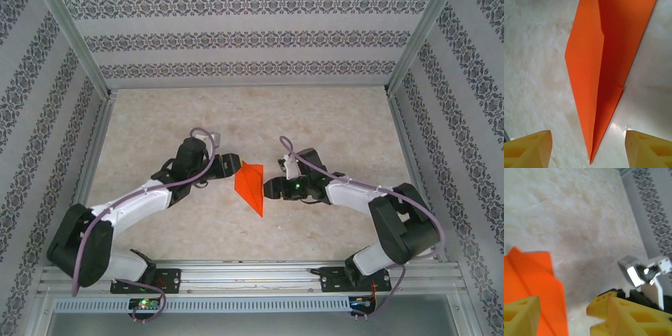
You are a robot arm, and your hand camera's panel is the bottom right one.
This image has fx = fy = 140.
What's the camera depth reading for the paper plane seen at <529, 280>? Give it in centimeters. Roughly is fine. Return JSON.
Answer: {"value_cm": 22}
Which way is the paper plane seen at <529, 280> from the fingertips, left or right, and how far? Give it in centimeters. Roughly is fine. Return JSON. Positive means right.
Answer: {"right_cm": -7}
